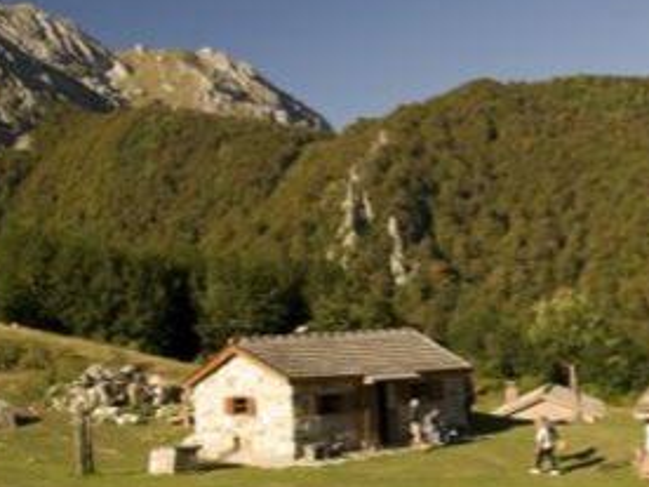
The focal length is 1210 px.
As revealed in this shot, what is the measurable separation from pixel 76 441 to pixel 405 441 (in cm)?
1334

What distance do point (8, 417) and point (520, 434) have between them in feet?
70.3

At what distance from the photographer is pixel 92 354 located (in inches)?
2639

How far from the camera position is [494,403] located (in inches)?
2983

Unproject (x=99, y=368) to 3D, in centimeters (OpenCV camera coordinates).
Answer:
(-1087, 614, 6076)

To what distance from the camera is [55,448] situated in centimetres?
4733

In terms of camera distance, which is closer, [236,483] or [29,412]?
[236,483]

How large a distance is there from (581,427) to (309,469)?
55.2 ft

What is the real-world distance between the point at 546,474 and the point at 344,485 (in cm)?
728

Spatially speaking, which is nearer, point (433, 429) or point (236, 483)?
point (236, 483)

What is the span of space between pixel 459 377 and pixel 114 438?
15.1 m

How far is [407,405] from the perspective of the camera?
51043mm

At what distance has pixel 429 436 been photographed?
4958cm

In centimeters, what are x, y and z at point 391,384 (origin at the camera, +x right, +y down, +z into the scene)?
(285, 594, 5074)

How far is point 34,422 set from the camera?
172 ft

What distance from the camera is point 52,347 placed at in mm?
67544

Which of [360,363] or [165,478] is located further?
[360,363]

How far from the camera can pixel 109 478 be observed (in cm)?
4078

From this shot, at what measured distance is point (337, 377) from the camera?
157ft

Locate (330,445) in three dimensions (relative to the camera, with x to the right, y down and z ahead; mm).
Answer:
(275, 7862, 47057)

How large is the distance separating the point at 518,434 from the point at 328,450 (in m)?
9.96
